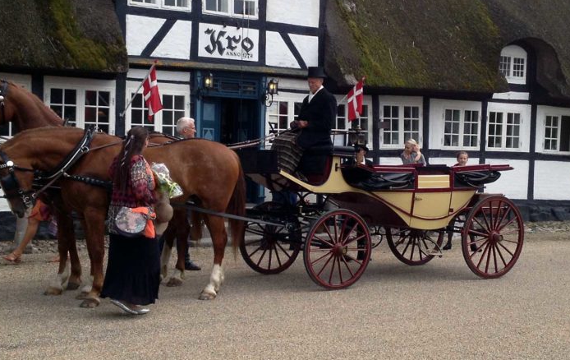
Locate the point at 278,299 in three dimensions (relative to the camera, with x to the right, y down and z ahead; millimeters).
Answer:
(-61, 1161, 8109)

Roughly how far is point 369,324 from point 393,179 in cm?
264

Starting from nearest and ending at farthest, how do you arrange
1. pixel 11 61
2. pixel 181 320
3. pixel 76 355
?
1. pixel 76 355
2. pixel 181 320
3. pixel 11 61

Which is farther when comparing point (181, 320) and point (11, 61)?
point (11, 61)

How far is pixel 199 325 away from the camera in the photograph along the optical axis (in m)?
6.86

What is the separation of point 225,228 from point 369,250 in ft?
5.32

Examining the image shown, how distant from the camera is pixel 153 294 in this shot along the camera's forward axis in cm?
716

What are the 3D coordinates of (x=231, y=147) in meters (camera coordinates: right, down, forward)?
(-0.60, -0.36, 9.33)

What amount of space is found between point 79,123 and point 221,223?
17.1ft

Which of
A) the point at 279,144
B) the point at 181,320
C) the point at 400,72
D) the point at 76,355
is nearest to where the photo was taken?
the point at 76,355

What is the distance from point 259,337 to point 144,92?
699 centimetres

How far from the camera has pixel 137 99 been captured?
13.4m

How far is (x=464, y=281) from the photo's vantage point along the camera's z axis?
9632 millimetres

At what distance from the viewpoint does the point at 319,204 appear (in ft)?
31.1

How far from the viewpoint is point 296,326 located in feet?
22.6

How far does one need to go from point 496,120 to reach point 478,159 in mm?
1079

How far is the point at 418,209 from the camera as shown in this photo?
31.4 feet

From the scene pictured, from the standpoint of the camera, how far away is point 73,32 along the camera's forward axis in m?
12.2

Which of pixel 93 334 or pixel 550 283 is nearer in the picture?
pixel 93 334

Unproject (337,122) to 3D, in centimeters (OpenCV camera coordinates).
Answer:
(101, -111, 1597)

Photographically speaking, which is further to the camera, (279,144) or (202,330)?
(279,144)

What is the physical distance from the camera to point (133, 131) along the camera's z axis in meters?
7.31

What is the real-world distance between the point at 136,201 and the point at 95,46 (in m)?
5.82
